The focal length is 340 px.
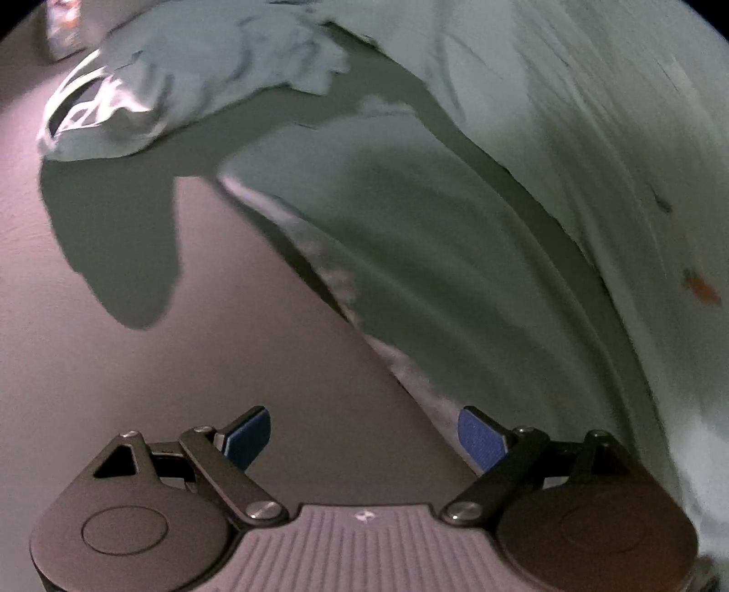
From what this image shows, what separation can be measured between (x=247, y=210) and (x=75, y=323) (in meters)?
0.135

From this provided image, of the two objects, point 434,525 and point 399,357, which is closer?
point 434,525

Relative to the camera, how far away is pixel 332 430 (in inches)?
7.38

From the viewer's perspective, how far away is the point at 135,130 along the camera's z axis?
0.182 meters

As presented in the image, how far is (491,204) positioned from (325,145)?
186 mm

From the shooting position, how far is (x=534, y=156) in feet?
1.173

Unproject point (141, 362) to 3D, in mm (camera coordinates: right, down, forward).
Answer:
(-120, 20, 156)

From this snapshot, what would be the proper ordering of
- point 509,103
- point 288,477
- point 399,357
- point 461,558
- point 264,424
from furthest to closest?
point 509,103, point 399,357, point 288,477, point 264,424, point 461,558

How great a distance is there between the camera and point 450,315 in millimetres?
250

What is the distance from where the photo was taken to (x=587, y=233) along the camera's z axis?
0.365 metres

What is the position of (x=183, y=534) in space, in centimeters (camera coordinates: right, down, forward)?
(-3.3, 3.8, 4.8)

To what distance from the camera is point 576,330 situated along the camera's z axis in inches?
12.23

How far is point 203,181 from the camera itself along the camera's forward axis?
0.681 feet

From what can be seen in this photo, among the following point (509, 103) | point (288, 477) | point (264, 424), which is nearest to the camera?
point (264, 424)

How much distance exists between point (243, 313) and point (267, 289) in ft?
0.071

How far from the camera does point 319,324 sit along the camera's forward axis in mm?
207

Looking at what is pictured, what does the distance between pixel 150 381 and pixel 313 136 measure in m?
0.235

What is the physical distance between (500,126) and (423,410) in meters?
0.367

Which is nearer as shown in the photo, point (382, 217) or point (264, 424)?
point (264, 424)

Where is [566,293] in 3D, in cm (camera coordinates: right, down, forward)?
(22.5, -3.6, 33.3)

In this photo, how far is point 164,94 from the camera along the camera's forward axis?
0.195m

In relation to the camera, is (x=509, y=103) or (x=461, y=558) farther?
(x=509, y=103)

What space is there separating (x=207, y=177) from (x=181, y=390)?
150 millimetres
